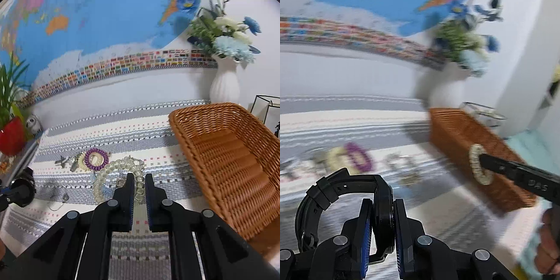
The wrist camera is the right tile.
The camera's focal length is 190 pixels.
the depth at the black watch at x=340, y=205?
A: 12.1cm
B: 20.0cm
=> B
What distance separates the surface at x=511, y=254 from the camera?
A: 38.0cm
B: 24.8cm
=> B
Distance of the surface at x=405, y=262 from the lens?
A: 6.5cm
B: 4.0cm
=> A
